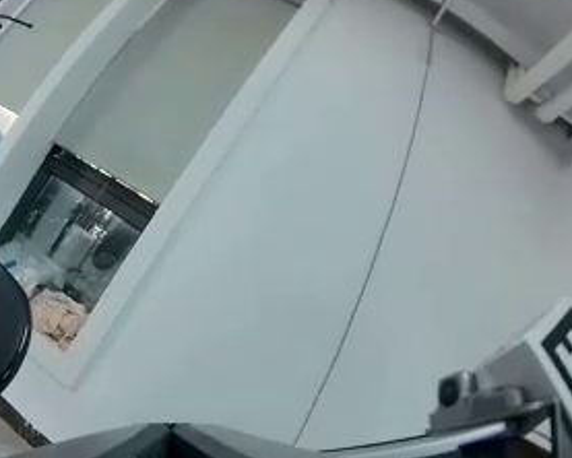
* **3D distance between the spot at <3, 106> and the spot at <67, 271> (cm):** 102
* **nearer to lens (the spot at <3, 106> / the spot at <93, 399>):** spot at <93, 399>
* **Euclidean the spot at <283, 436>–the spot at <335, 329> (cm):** 42
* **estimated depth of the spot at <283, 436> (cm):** 98
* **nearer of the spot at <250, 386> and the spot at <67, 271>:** spot at <250, 386>
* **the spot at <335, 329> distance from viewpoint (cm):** 110
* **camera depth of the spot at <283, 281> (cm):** 110
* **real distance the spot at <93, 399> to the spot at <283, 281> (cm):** 83
